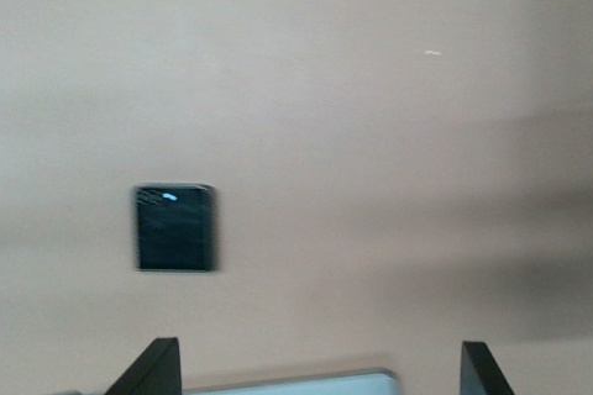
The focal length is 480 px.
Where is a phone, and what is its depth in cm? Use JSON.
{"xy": [176, 214], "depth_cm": 45.0}
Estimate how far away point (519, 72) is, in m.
0.425
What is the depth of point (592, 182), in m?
0.434
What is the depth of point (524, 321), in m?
0.453
